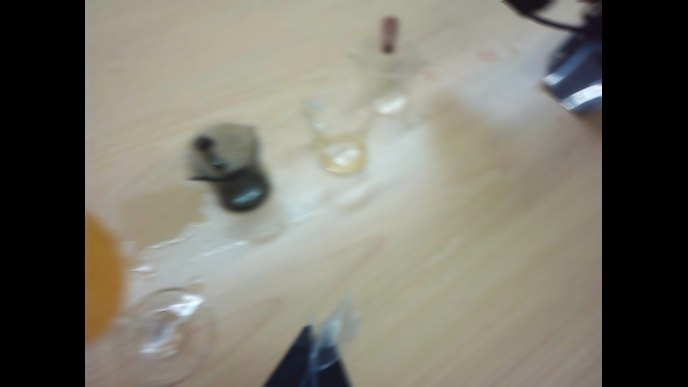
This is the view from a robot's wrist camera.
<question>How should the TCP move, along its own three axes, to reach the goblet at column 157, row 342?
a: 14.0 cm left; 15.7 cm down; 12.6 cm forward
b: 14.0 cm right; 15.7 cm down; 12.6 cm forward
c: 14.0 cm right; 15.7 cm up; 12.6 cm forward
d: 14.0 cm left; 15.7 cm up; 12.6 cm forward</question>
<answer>a</answer>
